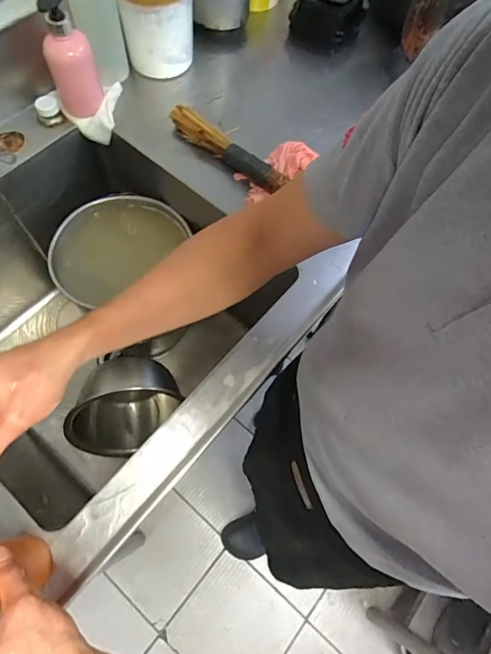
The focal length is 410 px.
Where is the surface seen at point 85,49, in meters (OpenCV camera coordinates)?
(-0.270, -0.468, 0.679)

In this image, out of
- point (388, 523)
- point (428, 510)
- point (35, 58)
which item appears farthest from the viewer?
point (35, 58)

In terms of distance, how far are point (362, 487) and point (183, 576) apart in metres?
1.111

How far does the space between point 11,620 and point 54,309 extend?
2.513ft

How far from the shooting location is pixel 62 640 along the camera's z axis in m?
0.328

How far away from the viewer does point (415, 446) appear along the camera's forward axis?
0.310 metres

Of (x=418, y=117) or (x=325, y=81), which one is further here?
(x=325, y=81)

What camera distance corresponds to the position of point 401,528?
0.327m

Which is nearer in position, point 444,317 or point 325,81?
point 444,317

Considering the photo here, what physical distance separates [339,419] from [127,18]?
0.752 m

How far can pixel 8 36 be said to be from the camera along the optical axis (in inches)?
26.07

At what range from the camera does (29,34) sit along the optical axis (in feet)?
2.250

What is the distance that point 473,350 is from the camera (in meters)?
0.250

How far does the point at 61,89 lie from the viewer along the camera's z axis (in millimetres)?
712

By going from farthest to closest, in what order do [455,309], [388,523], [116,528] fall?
[116,528], [388,523], [455,309]

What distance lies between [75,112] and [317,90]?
1.756 ft

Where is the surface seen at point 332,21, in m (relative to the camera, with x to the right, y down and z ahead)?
(0.187, -0.658, 0.886)

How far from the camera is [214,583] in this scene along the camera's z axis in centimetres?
125.6

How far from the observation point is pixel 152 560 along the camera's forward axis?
4.098 feet

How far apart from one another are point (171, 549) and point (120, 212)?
1.022m

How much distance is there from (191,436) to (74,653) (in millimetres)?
262

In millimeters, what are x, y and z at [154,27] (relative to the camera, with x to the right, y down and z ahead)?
(-162, -530, 716)

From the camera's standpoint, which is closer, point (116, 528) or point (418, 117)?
point (418, 117)
